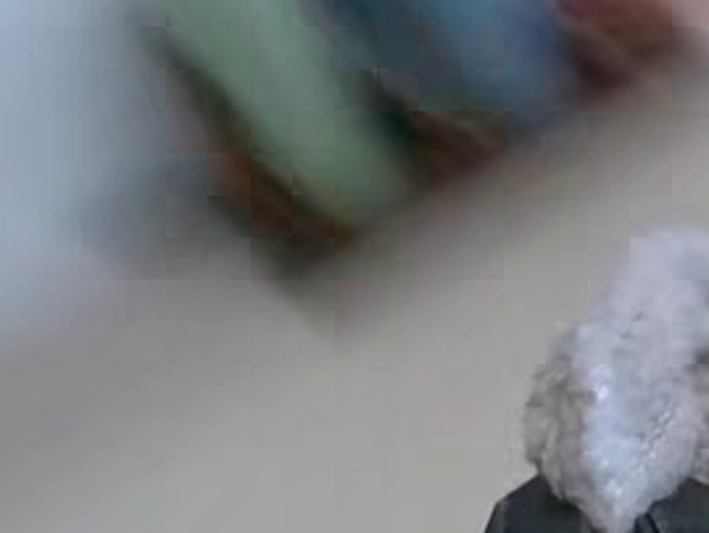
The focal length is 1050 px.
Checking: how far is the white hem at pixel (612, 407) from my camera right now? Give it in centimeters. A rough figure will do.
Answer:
Depth: 8 cm.
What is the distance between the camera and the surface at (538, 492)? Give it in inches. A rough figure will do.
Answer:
About 3 in.
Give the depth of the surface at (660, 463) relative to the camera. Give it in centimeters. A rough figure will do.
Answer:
8 cm or so.
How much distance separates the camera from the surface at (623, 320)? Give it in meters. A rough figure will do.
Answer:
Roughly 0.09 m from the viewpoint.
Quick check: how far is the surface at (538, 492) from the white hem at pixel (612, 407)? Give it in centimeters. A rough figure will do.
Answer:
Approximately 1 cm.
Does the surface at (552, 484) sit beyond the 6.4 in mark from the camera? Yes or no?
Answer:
no
